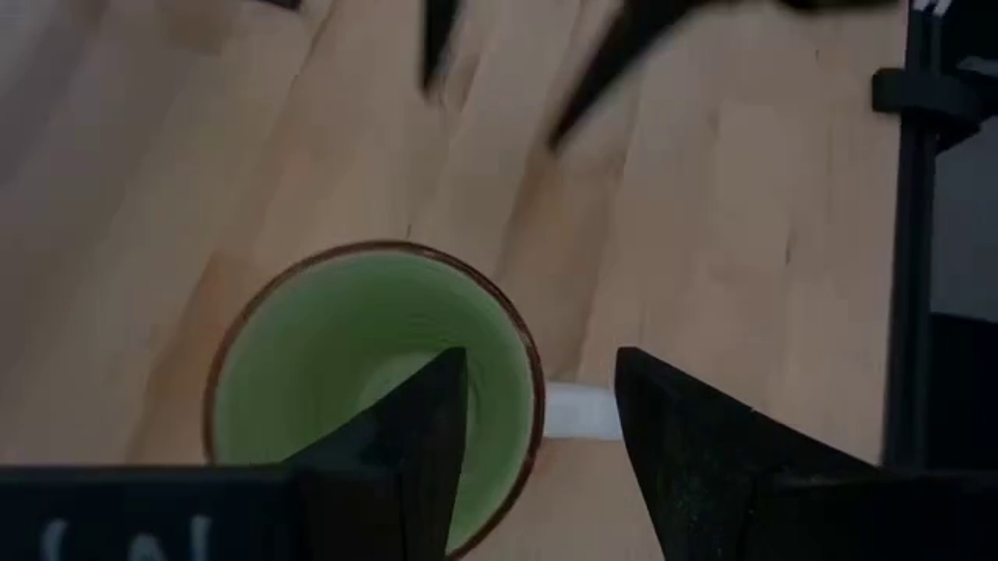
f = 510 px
The remaining forward travel before the fingers are even with the white handle seen at <580, 407> is 0.106 meters.
Along where the gripper points, the separation between its tips and the green mug seen at <379, 303> is 0.040 meters.
To aim directly at the white handle seen at <580, 407>, the end effector must shift, in its own camera frame, down.
To line the gripper up with the green mug seen at <379, 303>, it needs to move 0.046 meters to the left.
